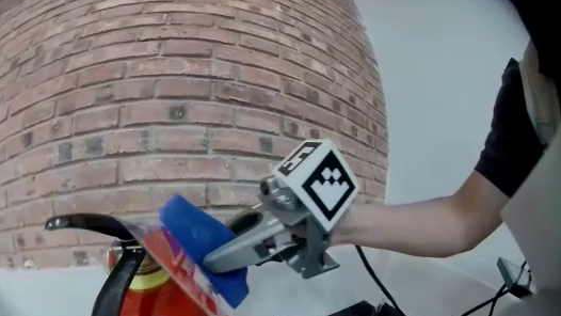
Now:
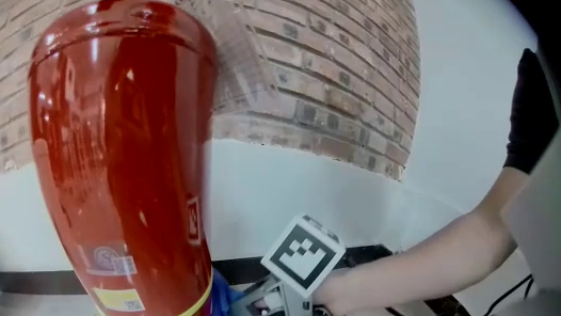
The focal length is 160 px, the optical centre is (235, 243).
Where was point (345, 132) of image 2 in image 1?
hidden
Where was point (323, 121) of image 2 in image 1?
hidden
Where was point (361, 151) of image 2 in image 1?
hidden
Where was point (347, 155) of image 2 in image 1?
hidden
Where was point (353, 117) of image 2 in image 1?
hidden
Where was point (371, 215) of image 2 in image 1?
[351, 280]
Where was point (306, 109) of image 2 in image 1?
hidden
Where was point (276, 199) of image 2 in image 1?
[264, 294]
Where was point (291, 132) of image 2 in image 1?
hidden
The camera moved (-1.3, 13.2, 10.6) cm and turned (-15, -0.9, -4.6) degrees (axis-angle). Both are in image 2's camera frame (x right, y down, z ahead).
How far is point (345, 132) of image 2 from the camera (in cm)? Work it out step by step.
Same point in image 1: hidden, so can't triangulate
Depth ≈ 32.0 cm
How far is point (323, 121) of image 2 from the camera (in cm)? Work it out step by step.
Same point in image 1: hidden, so can't triangulate
Depth ≈ 29.7 cm
